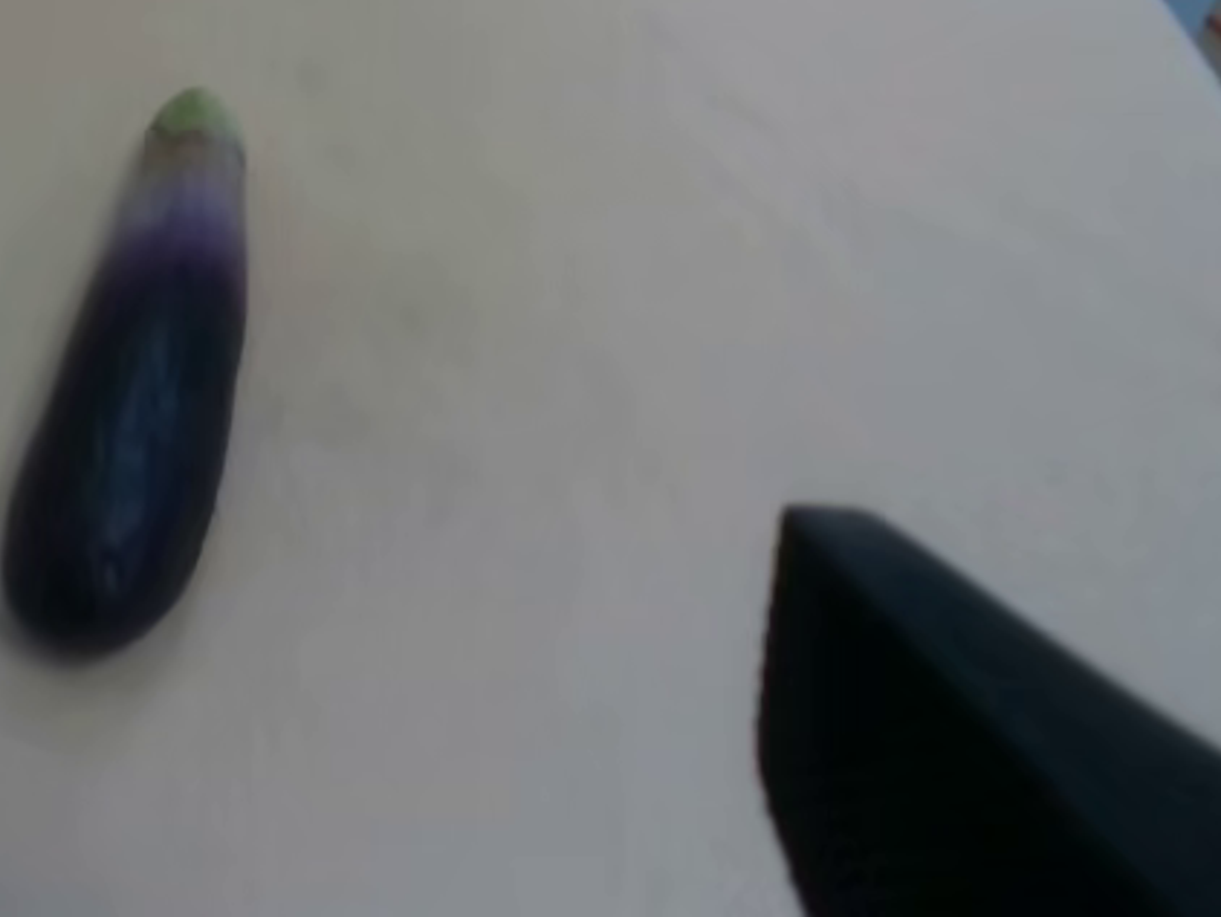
width check, the eggplant vs 0.79 inches: is it wider -> Yes.
How far does the eggplant lie from the point of view of this shot? Tell me briefly. -> The estimated depth of the eggplant from the camera is 15.3 inches.
